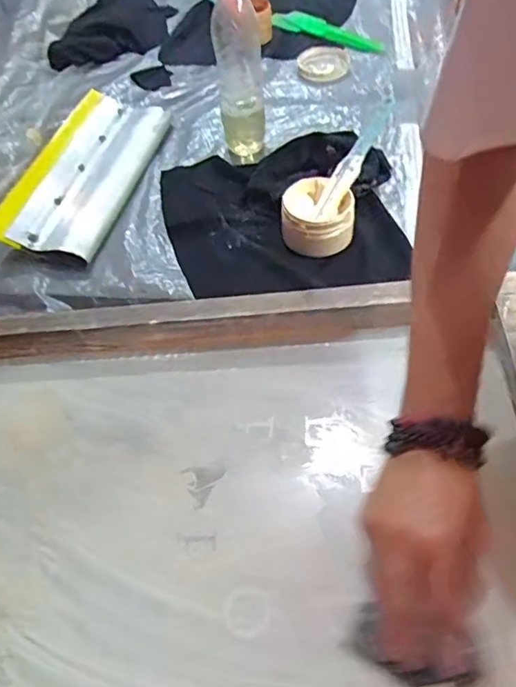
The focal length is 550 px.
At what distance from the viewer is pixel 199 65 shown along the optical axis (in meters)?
1.070

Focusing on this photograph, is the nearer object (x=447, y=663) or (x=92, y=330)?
(x=447, y=663)

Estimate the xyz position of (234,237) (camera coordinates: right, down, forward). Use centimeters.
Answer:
(-3.2, -13.9, 74.2)

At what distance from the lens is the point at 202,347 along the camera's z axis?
0.590 metres

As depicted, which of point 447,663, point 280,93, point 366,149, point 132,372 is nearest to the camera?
point 447,663

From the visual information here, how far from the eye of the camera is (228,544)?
0.454 m

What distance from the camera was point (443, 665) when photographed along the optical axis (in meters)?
0.359

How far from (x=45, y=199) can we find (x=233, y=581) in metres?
0.575

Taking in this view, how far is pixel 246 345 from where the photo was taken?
0.584 metres

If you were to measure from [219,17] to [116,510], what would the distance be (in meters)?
0.626

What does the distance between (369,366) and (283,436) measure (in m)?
0.108

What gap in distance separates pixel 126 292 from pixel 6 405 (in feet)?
0.664

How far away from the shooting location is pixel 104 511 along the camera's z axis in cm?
49.1

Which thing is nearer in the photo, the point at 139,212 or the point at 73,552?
the point at 73,552

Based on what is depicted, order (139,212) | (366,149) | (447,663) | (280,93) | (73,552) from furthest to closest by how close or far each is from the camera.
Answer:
(280,93), (139,212), (366,149), (73,552), (447,663)

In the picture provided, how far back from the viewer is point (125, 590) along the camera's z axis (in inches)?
17.41

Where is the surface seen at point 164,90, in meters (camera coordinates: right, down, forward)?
(-0.167, -0.448, 1.011)

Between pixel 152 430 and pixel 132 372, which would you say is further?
pixel 132 372

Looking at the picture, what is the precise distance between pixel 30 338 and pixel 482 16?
513 mm

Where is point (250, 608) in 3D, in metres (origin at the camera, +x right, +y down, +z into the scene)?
(-0.006, 0.210, 0.419)

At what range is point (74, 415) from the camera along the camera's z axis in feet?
1.855

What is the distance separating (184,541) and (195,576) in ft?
0.105

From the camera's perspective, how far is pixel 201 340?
0.586 m
